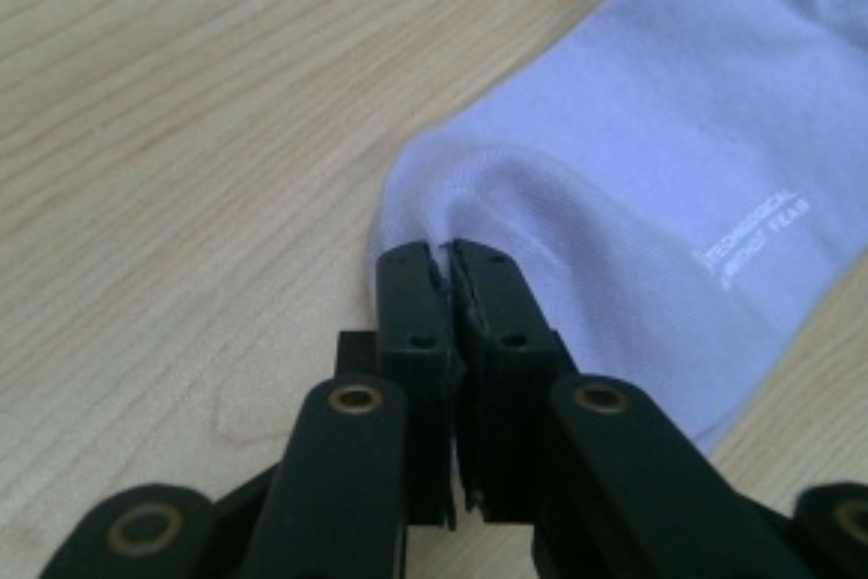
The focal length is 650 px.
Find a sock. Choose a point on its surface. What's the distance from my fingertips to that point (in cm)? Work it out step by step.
Where the fingertips would meet: at (428, 303), depth ≈ 11.4 cm
Sock: at (687, 165), depth ≈ 14.5 cm
Forward = object depth - fingertip depth = 14.5 - 11.4 = 3.1 cm
Right of the fingertips ≈ 6.1 cm
Down from the fingertips ≈ -2.9 cm
Distance = √(forward² + right² + down²) = √(3.1² + 6.1² + (-2.9)²) = 7.4 cm
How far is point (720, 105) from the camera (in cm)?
15.2
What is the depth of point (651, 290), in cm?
11.9
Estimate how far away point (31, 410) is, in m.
0.114
